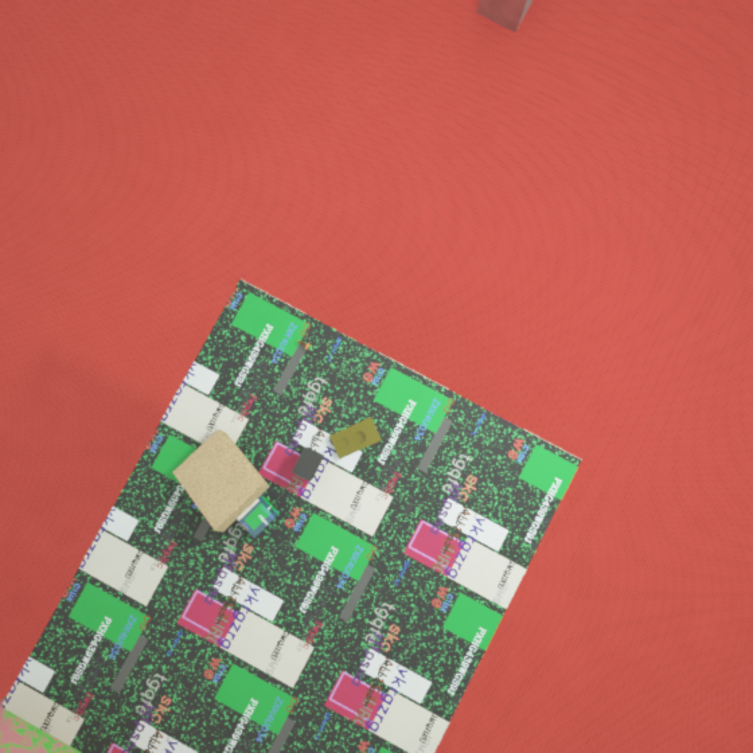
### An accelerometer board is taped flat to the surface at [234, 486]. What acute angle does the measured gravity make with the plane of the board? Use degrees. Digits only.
69

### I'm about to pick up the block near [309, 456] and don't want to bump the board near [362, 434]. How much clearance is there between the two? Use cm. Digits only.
2

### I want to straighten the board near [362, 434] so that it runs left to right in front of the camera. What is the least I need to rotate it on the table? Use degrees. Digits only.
24

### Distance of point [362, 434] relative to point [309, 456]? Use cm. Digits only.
11

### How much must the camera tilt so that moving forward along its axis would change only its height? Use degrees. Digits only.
4

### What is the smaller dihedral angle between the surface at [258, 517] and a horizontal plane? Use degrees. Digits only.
0

